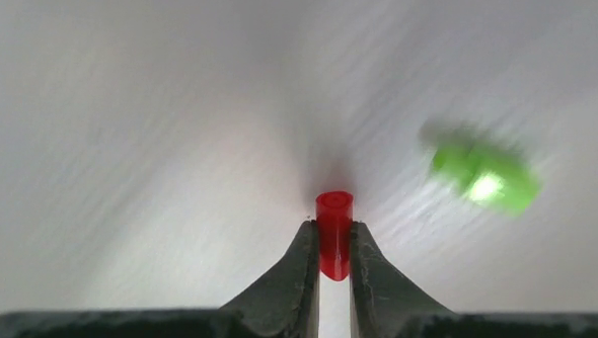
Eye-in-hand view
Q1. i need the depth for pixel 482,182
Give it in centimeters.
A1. 13.7 cm.

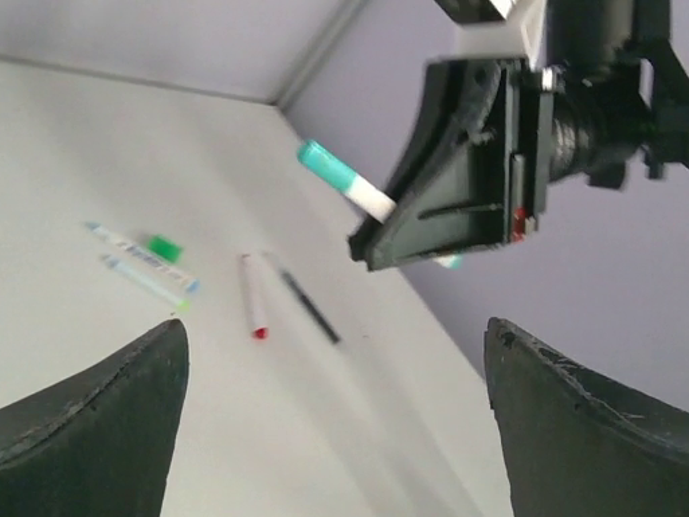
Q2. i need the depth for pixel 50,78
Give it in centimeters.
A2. 63.0 cm.

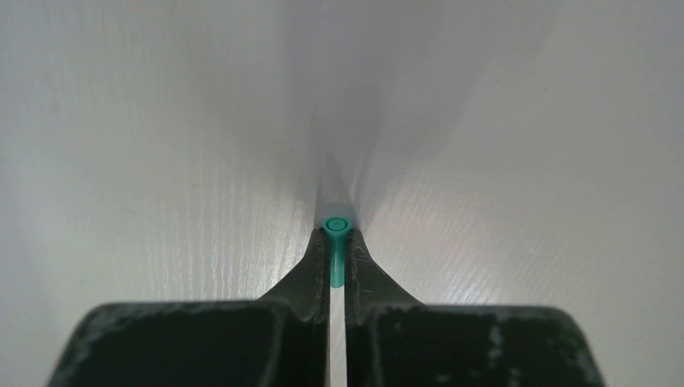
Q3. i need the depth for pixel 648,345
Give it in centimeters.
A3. 19.6 cm.

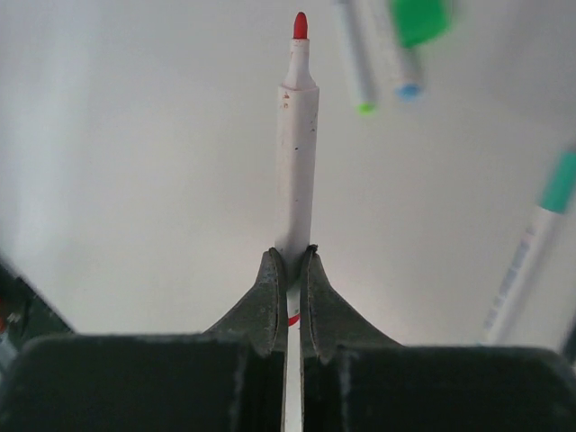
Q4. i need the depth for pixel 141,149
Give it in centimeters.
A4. 38.0 cm.

